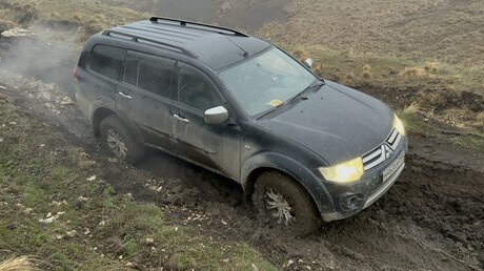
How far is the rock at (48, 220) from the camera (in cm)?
521.9
